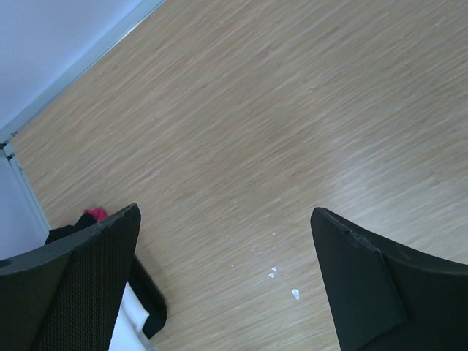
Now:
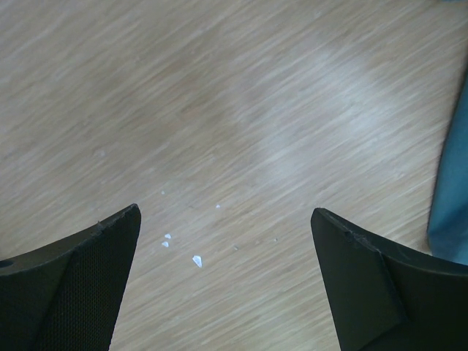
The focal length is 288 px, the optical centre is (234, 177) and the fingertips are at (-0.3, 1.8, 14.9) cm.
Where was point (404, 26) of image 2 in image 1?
out of view
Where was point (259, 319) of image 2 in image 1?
out of view
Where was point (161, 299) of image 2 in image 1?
[263, 324]
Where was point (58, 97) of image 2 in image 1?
[213, 163]
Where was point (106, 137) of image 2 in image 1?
[239, 190]
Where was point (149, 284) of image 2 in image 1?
[255, 308]
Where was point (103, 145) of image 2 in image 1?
[237, 196]
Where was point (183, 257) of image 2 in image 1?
[284, 289]
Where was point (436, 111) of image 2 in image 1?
out of view
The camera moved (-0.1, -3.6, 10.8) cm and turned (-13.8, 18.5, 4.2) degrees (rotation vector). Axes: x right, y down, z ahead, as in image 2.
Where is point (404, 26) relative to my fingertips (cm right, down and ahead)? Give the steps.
Same point in image 1: out of view, so can't triangulate
Estimated depth ≈ 26.5 cm
Right of the camera ≈ 15.9 cm
Down from the camera ≈ -14.0 cm
Offset = (right, down, depth) − fingertips = (15.9, -14.0, 26.5) − (-0.3, 1.8, 14.9) = (16.2, -15.8, 11.6) cm
Would the fingertips close on that exact spot? no
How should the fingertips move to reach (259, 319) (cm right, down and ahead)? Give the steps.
Same point in image 1: out of view, so can't triangulate
Estimated depth ≈ 35.7 cm
Right of the camera ≈ 3.1 cm
Down from the camera ≈ 17.9 cm
Offset = (right, down, depth) − fingertips = (3.1, 17.9, 35.7) − (-0.3, 1.8, 14.9) = (3.4, 16.1, 20.8) cm
Would the fingertips close on that exact spot? no
